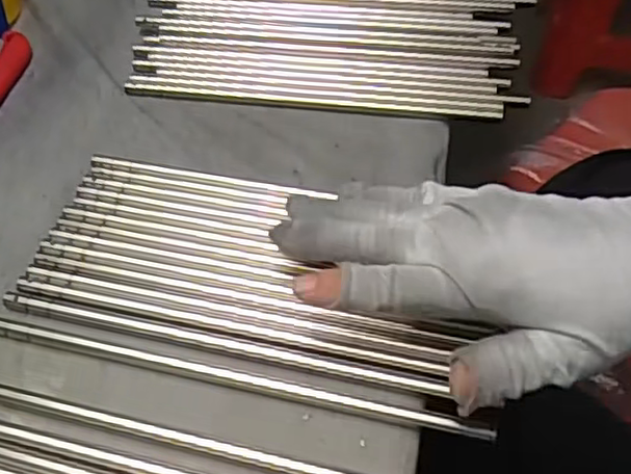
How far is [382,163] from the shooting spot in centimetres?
38.9

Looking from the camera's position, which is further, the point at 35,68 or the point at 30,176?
the point at 35,68

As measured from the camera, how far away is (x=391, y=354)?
307 millimetres

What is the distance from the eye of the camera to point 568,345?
269 mm

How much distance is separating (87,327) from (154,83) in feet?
0.595

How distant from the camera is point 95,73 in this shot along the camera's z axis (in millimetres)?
429

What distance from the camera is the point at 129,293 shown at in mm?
323

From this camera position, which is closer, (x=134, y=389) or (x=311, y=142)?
(x=134, y=389)

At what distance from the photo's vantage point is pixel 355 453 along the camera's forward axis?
28.6cm

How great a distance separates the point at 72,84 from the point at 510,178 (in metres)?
0.489

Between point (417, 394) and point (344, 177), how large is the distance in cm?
13.2

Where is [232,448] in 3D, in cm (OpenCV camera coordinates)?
(-3.4, 8.5, 27.8)

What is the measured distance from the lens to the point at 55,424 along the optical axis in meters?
0.281

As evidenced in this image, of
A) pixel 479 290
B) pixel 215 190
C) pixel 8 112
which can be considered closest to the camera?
pixel 479 290

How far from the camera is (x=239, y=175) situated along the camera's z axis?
371 mm

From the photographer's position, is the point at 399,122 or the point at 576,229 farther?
the point at 399,122

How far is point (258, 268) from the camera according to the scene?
33.4cm

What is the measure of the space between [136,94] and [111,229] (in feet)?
0.373

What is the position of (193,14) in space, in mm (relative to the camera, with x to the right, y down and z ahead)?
(-88, -161, 482)

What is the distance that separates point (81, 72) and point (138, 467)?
267 mm

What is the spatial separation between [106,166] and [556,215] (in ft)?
0.767

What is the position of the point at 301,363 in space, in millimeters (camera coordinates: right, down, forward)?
(-6, 56, 306)

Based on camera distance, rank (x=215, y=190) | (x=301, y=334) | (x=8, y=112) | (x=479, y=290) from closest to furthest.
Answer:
(x=479, y=290) → (x=301, y=334) → (x=215, y=190) → (x=8, y=112)
